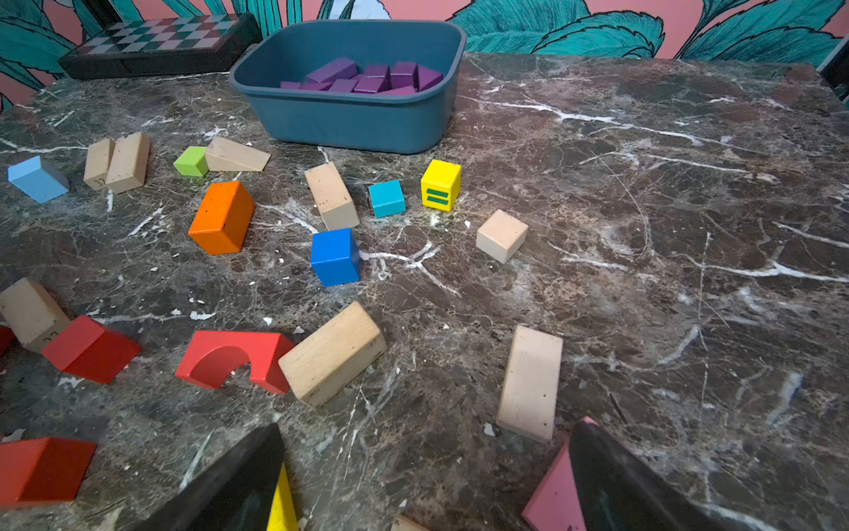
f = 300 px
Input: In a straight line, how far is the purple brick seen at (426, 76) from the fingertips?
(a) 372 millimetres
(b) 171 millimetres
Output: a
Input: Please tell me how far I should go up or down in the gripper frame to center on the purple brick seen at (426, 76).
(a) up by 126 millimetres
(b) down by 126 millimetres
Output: a
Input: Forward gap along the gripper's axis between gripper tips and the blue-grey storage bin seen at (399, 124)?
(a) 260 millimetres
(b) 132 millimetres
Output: a
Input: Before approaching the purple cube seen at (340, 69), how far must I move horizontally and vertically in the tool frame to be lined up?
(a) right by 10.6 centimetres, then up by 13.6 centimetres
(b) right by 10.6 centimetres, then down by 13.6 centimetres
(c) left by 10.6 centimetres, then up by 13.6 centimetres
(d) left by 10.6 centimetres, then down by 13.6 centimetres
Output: c
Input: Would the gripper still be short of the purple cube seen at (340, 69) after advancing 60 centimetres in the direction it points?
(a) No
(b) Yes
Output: a
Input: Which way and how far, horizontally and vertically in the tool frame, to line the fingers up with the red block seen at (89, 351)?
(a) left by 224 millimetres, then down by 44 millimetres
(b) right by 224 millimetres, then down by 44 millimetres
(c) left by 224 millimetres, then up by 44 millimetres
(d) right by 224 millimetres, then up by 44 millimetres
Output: a
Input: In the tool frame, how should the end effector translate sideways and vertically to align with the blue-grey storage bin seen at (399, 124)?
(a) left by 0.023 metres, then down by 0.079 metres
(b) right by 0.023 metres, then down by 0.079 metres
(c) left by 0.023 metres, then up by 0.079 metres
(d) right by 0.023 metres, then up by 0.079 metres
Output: c
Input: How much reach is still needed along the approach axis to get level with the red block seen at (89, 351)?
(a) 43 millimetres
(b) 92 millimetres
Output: b
